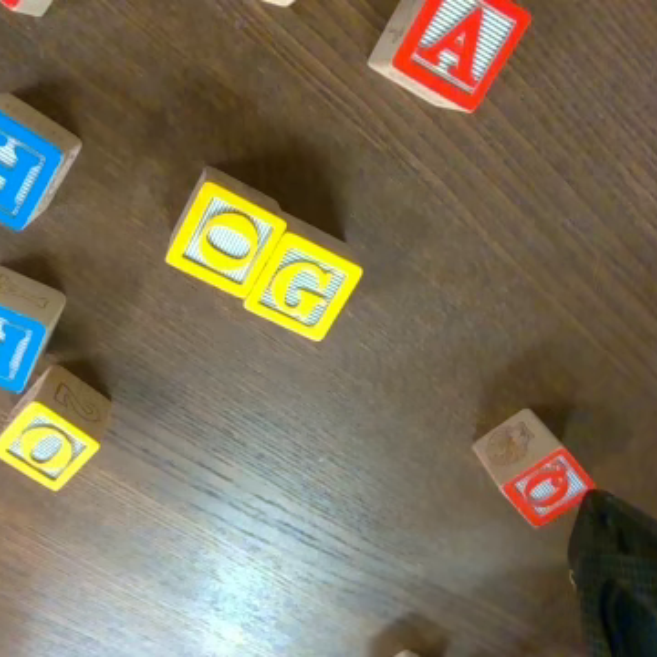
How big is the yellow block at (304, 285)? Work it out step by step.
Real size ≈ 3.1 cm
Edge pixels: (282, 326), (325, 248)
Size in the image = √((325 - 282)² + (326 - 248)²) = 89 px
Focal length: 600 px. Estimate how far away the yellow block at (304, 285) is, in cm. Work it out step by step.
Distance = focal length · real size / size in the image = 600 · 3.1 / 89 = 20.9 cm
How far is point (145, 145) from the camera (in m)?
0.210
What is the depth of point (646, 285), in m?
0.238
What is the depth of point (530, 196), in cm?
22.2
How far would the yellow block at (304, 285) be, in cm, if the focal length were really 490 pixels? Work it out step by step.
Distance = focal length · real size / size in the image = 490 · 3.1 / 89 = 17.1 cm
